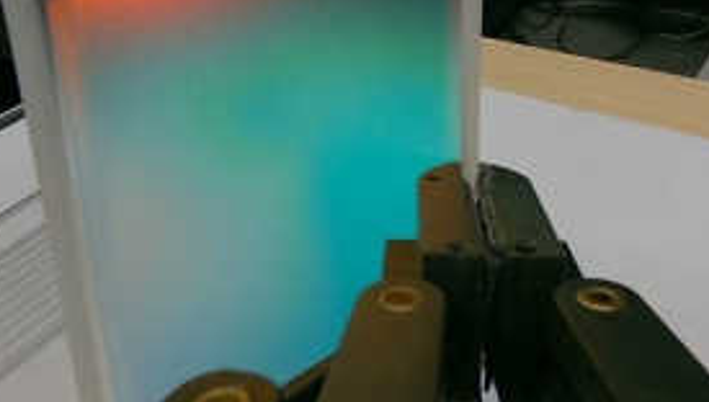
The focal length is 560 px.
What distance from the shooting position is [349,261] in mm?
143

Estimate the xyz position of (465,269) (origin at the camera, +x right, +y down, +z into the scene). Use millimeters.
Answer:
(15, 9, 77)

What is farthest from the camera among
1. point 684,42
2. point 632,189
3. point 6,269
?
point 684,42

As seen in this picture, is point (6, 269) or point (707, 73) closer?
point (6, 269)

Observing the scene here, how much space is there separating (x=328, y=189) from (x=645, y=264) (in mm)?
191

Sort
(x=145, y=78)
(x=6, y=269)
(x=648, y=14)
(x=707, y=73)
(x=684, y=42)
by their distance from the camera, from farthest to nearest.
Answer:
(x=648, y=14)
(x=684, y=42)
(x=707, y=73)
(x=6, y=269)
(x=145, y=78)

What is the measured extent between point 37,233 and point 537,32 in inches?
63.15

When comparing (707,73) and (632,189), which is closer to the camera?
(632,189)

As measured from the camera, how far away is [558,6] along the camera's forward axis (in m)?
1.735

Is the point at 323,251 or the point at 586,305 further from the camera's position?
the point at 323,251

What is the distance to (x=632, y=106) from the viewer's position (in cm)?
37.2

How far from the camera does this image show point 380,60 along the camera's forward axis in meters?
0.121

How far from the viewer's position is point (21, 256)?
35.8cm

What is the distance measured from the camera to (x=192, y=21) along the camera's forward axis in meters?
0.115

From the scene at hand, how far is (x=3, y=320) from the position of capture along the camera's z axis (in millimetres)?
321

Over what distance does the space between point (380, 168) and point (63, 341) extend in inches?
9.46

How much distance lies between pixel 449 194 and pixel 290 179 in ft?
0.165

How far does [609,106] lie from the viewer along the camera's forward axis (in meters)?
0.378

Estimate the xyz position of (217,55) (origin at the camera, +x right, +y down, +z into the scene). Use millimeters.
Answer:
(-28, -30, 119)

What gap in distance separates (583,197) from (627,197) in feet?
0.075

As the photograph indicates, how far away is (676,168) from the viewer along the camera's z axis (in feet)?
0.964

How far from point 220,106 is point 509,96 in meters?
0.292

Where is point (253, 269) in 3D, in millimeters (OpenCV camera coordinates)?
(-25, 17, 146)
